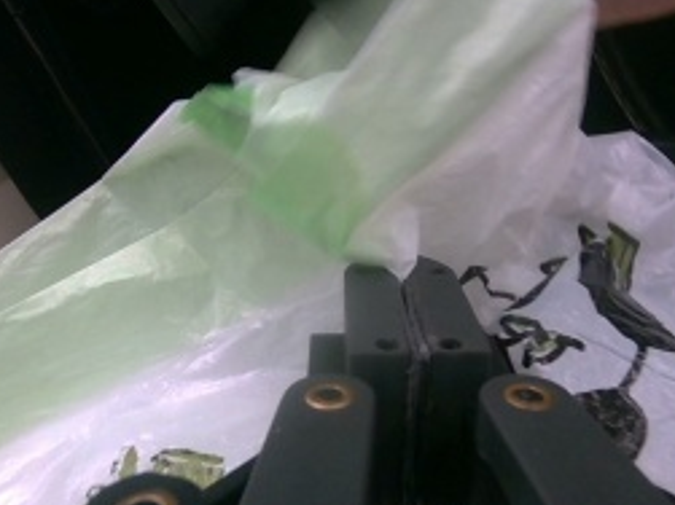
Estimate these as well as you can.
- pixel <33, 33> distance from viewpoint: 132.7 cm.
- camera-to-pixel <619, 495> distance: 5.4 cm.
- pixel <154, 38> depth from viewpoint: 143.0 cm.
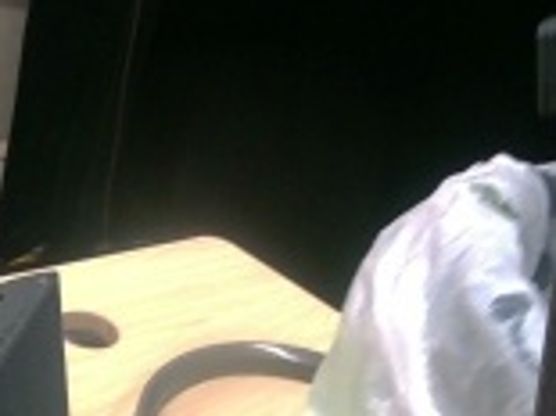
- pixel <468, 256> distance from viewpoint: 16.0 cm.
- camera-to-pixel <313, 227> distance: 155.5 cm.
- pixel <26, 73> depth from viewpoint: 151.1 cm.
